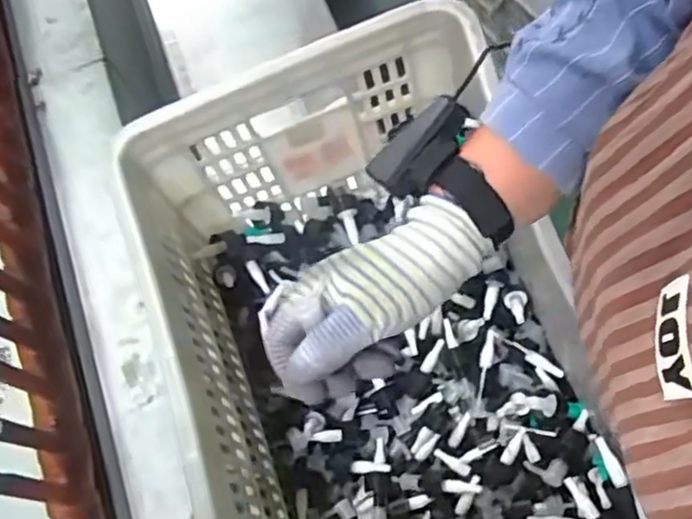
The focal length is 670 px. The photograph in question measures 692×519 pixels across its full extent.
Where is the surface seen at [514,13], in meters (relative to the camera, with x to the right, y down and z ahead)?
(0.373, -0.537, 1.515)

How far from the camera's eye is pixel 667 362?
27.0 centimetres

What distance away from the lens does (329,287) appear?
0.411 m

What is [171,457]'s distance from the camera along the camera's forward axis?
2.002 feet

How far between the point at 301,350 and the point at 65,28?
1.987ft

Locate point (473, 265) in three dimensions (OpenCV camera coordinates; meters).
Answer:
(0.082, 0.004, 0.429)

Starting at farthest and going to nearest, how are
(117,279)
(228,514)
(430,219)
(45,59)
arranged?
(45,59) > (117,279) > (228,514) > (430,219)

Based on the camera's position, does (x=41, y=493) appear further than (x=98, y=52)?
No

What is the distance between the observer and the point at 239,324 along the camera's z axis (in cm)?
74.5

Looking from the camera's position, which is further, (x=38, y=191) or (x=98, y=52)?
(x=98, y=52)

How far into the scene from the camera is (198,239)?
2.489 ft

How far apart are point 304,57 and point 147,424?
36.0 centimetres

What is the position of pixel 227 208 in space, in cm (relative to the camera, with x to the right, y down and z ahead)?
(-12.9, -5.3, 75.0)

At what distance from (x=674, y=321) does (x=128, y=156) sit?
1.691ft

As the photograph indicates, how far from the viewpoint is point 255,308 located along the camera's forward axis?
0.756m

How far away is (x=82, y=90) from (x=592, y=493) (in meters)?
0.677

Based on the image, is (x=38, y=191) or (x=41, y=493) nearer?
(x=41, y=493)

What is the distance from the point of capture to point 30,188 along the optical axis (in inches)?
27.59

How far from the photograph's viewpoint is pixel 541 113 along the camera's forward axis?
0.405 metres

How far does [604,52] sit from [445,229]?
13.4cm

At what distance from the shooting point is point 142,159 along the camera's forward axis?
652 mm

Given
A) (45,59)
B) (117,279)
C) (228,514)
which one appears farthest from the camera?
(45,59)

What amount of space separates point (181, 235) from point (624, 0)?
0.511 m
